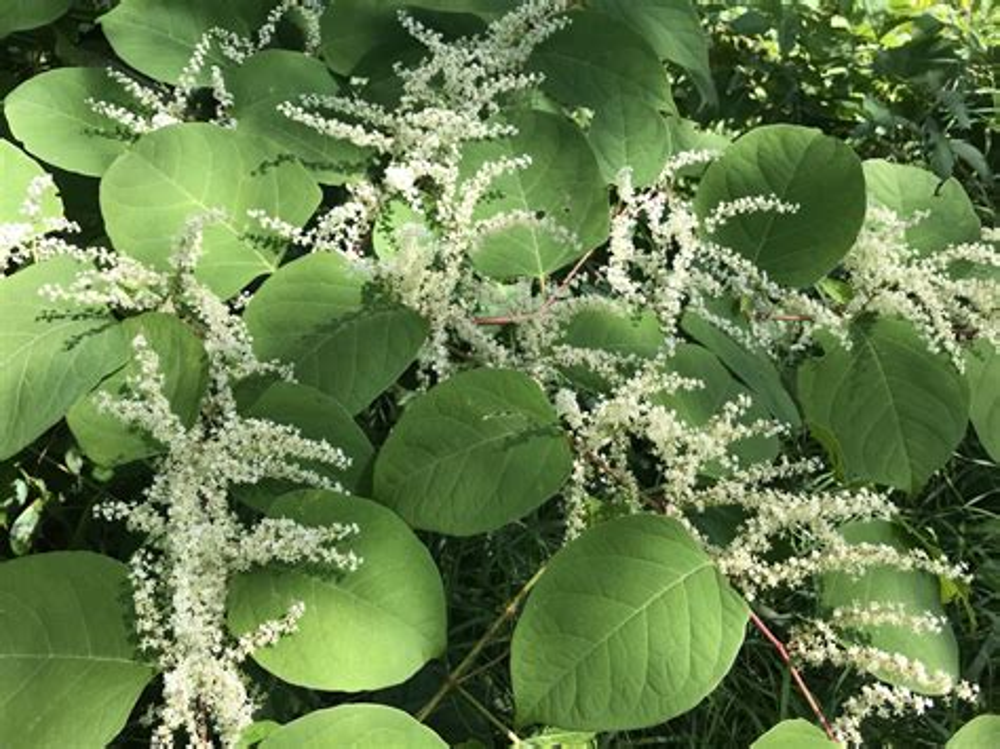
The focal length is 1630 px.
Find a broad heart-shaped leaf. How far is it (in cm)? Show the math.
Location: (625, 629)
Edge pixels: (515, 705), (714, 568)
Size in the image = √((714 − 515)² + (705 − 568)²) = 242 px
Physical size ≈ 11.5 cm
Distance = focal length × physical size / size in the image = 1630 × 11.5 / 242 = 77.5 cm
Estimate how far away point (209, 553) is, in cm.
78.4
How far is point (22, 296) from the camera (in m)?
0.88
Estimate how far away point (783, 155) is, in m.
1.03
